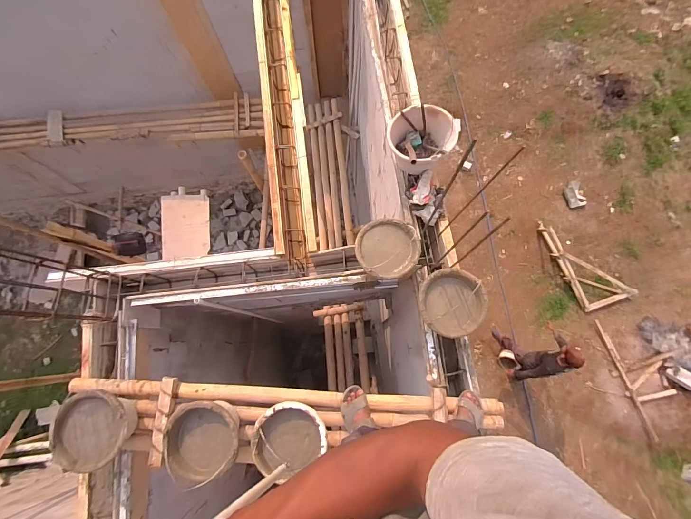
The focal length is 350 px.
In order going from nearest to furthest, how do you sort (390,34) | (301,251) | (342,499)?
(342,499), (301,251), (390,34)

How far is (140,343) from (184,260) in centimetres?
44.0

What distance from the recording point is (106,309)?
147.8 cm

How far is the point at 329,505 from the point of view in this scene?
1.191 feet

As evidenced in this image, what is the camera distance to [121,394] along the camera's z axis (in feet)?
4.449

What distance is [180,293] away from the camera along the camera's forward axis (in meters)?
1.565

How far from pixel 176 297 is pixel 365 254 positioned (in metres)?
0.860

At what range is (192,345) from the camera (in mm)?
2049

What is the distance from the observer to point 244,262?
156.8cm

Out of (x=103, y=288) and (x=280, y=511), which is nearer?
(x=280, y=511)

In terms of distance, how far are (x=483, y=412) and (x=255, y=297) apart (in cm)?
110.6

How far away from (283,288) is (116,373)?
0.772 metres

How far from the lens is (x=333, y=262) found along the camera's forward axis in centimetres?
170.5

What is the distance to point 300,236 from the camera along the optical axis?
179.0cm

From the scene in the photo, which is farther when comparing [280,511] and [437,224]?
[437,224]

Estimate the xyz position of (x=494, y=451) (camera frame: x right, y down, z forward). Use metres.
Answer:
(0.127, 0.163, 0.295)

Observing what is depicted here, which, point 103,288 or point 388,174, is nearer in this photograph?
point 103,288

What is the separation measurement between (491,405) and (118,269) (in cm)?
165.8

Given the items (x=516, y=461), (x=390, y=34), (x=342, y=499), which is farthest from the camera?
(x=390, y=34)

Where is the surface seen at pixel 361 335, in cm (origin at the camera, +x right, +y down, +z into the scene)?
(12.9, 62.0, 283.1)

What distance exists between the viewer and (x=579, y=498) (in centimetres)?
22.5

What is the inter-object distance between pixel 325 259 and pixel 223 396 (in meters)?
0.736

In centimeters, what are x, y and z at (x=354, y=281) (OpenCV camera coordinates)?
(3.8, 9.7, 151.5)
